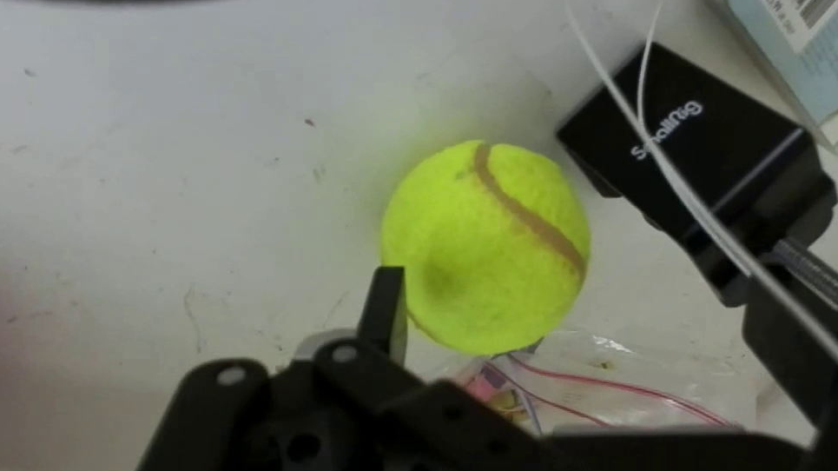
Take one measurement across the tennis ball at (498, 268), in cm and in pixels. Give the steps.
Physical size ≈ 6.0 cm
Edges: (439, 151), (536, 342)
Size in the image = √((536 − 439)² + (342 − 151)²) = 214 px
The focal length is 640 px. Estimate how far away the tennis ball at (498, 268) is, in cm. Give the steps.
Distance = focal length × physical size ÷ size in the image = 640 × 6.0 ÷ 214 = 17.9 cm
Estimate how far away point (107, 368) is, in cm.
18.9
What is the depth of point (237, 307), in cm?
20.0
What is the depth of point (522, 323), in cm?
17.4
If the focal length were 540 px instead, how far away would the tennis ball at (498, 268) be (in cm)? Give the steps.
Distance = focal length × physical size ÷ size in the image = 540 × 6.0 ÷ 214 = 15.1 cm
